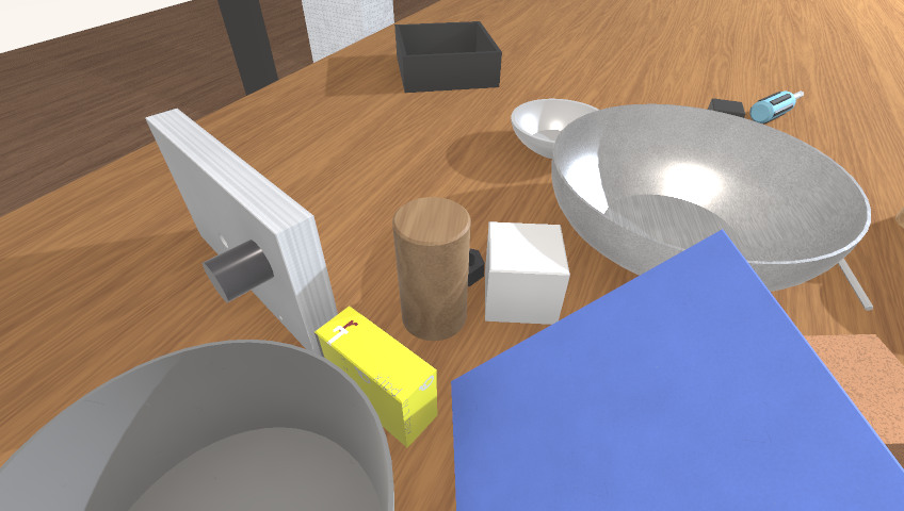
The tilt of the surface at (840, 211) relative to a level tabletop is 76 degrees.
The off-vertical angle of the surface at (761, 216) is 55 degrees.
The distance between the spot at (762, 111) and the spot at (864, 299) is 28.0 cm.
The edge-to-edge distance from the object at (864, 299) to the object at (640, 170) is 4.0 cm.
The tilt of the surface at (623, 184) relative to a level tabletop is 28 degrees.
